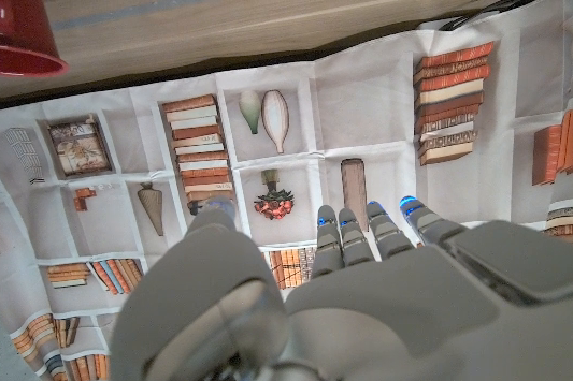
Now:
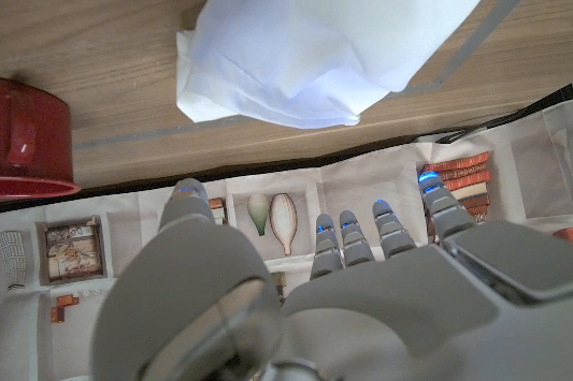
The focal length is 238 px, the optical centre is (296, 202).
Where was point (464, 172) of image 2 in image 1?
[463, 66]
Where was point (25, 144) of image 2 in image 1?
[2, 9]
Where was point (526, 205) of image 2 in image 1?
[518, 104]
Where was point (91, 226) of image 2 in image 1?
[91, 125]
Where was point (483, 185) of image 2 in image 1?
[480, 81]
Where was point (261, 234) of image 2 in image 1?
[254, 133]
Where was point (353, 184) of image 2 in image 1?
[346, 79]
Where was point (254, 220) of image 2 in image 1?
[246, 118]
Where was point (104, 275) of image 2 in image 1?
[113, 171]
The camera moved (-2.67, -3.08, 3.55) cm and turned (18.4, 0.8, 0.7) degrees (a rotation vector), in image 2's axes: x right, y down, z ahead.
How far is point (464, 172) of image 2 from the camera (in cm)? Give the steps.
Same point in image 1: (463, 66)
Lens distortion: small, but non-square pixels can throw off triangulation
Depth by eye ≈ 47.3 cm
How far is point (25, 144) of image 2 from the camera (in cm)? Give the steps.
Same point in image 1: (2, 9)
Lens distortion: small, but non-square pixels can throw off triangulation
Depth by eye ≈ 18.5 cm
